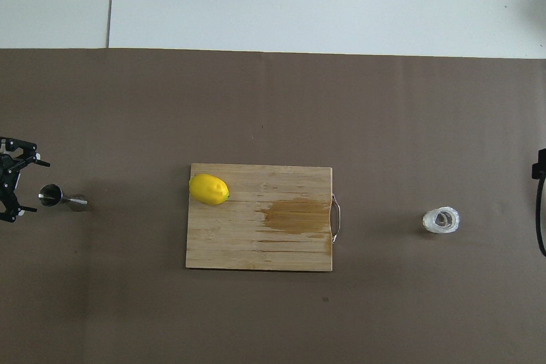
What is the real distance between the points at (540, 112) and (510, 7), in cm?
29.0
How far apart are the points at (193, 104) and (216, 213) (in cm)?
27.9
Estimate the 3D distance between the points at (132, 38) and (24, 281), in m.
0.638
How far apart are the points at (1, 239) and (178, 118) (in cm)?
49.3
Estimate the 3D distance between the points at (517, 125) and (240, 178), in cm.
69.1
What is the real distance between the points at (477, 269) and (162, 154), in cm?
78.9
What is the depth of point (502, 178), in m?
0.889
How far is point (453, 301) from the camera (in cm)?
85.2
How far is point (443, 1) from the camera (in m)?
0.966
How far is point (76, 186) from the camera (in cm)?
87.6
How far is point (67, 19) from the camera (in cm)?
93.9
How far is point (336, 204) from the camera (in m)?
0.874
